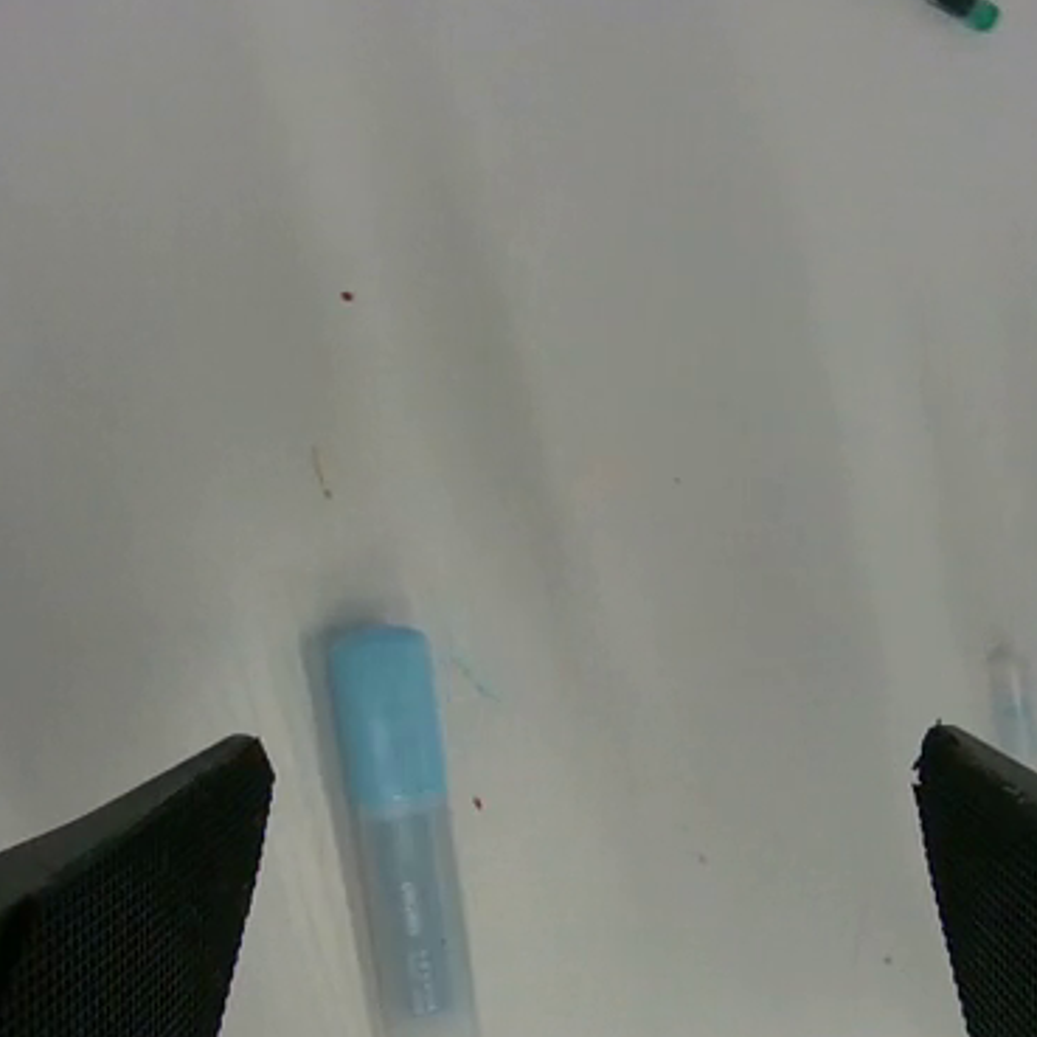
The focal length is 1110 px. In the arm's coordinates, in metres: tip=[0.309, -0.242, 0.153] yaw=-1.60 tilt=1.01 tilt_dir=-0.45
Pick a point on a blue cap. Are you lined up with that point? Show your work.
Blue cap: at (386, 698)
Spot straight below the gripper: (273, 699)
Offset right in the picture ≈ 0.023 m
Offset up in the picture ≈ 0.001 m
Picture right, in the arm's axes = (cos(yaw), sin(yaw)) = (cos(-1.60), sin(-1.60)) = (-0.029, -1.000)
Picture up, in the arm's axes = (-sin(yaw), cos(yaw)) = (1.000, -0.029)
Move = offset right × picture right + offset up × picture up = 0.023 × (-0.029, -1.000) + 0.001 × (1.000, -0.029) = (0.000, -0.023) m
Target = tip + move = (0.309, -0.242) + (0.000, -0.023) = (0.309, -0.265) m
Length of the move = √(0.000² + (-0.023)²) = 0.023 m
Lined up (within 0.02 m)? 0.023 ≥ 0.02, so no
